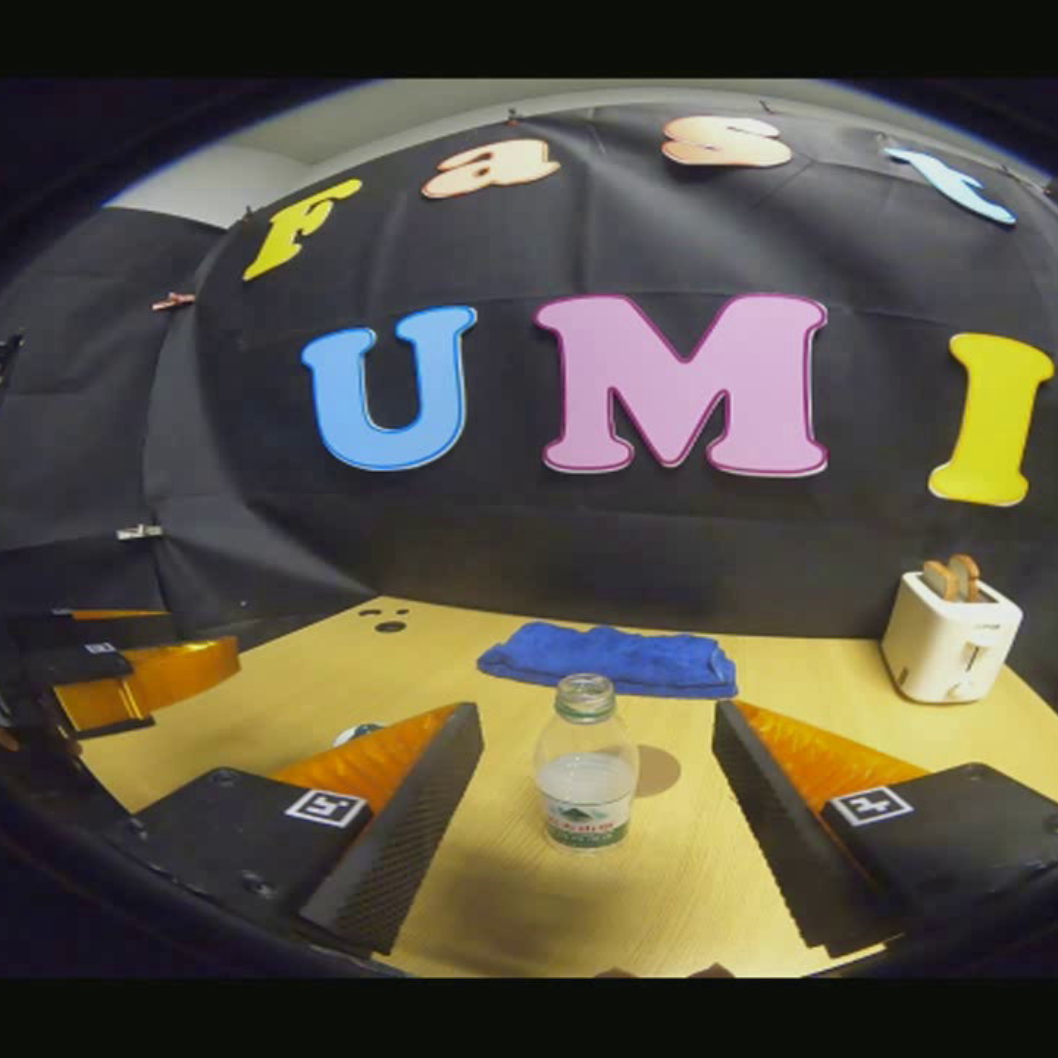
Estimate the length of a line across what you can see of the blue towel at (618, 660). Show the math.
Actual span ~ 35.3 cm
Opposite edges: (494, 648), (735, 672)
Span in the image = sqrt((735 - 494)**2 + (672 - 648)**2) = 242 px
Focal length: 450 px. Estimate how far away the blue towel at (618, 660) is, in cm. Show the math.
Distance from the camera = focal length * actual span / span in the image = 450 * 35.3 / 242 = 65.6 cm
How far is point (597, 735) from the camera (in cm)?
23.9
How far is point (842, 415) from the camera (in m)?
0.495
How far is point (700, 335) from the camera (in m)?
0.482
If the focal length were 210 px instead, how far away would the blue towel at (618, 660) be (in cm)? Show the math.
Distance from the camera = focal length * actual span / span in the image = 210 * 35.3 / 242 = 30.6 cm
